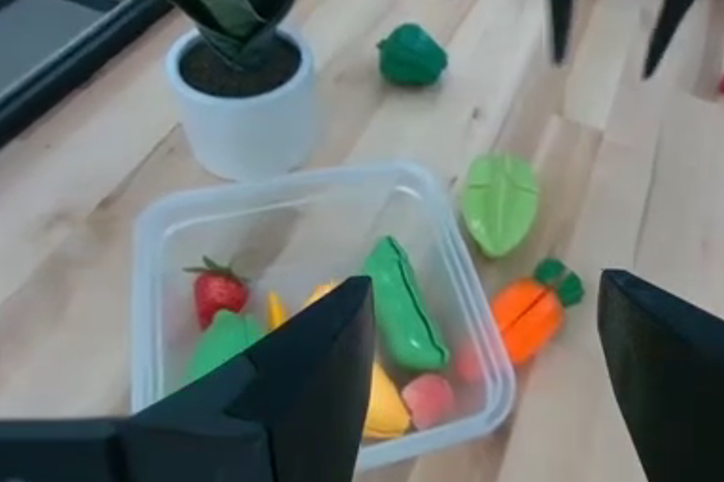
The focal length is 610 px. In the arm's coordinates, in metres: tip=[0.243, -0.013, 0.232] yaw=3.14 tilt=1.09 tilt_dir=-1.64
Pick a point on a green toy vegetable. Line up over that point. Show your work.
Green toy vegetable: pixel (411, 335)
Going straight down, the gripper lands: below the picture
Gap right in the picture ~ 0.007 m
Gap up in the picture ~ 0.109 m
Picture right, in the arm's axes = (cos(yaw), sin(yaw)) = (cos(3.14), sin(3.14)) = (-1.000, 0.002)
Picture up, in the arm's axes = (-sin(yaw), cos(yaw)) = (-0.002, -1.000)
Move = gap right * picture right + gap up * picture up = 0.007 * (-1.000, 0.002) + 0.109 * (-0.002, -1.000) = (-0.007, -0.109) m
New position = tip + move = (0.243, -0.013) + (-0.007, -0.109) = (0.236, -0.122) m
Length of the move = sqrt((-0.007)**2 + (-0.109)**2) = 0.109 m
Lined up to begin with (within 0.02 m)? 0.109 >= 0.02, so no
